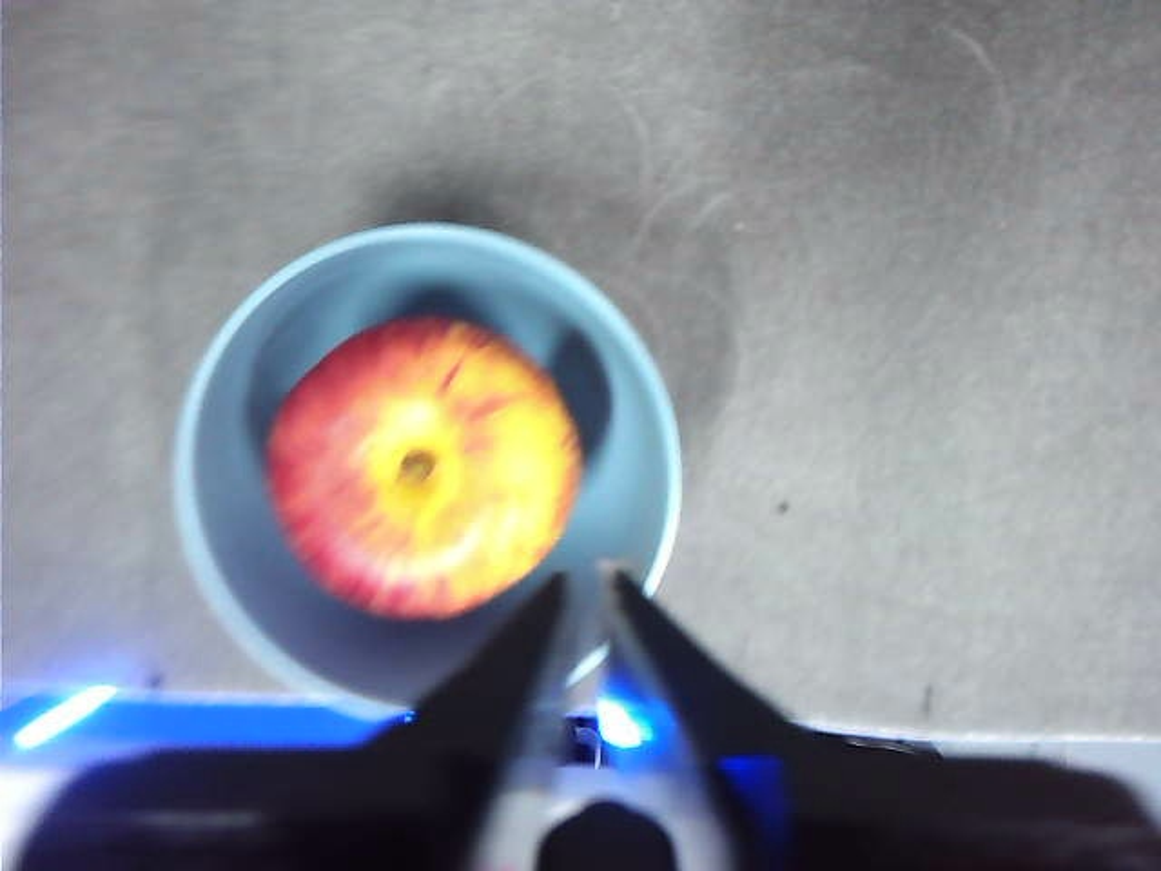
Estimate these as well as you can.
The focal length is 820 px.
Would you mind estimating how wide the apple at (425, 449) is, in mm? Around 71mm
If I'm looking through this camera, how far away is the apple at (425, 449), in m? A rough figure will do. Around 0.19m
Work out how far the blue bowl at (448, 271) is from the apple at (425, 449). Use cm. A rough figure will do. Around 5cm
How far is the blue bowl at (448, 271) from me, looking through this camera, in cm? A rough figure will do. Around 21cm
